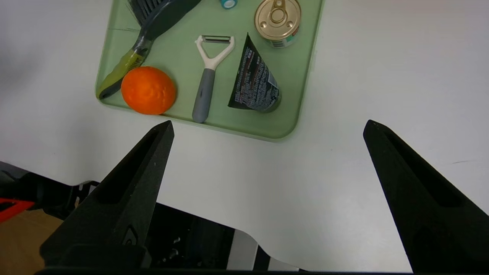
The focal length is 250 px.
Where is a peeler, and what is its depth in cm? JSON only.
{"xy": [211, 62], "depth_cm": 39.5}
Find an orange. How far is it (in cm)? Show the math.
Pixel: (148, 91)
Edges: (148, 66), (148, 114)
Size in pixels = 114 − 66 = 48 px
Actual size ≈ 6.9 cm
Distance = focal length × actual size / size in pixels = 250 × 6.9 / 48 = 35.9 cm
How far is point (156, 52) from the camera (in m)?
0.432
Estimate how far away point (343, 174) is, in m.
0.337
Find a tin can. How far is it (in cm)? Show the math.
Pixel: (277, 14)
Edges: (255, 24), (299, 24)
Size in pixels = 299 − 255 = 44 px
Actual size ≈ 6.1 cm
Distance = focal length × actual size / size in pixels = 250 × 6.1 / 44 = 34.7 cm
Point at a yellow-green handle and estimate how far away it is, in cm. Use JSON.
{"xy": [131, 60], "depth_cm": 41.5}
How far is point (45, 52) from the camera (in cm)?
51.5
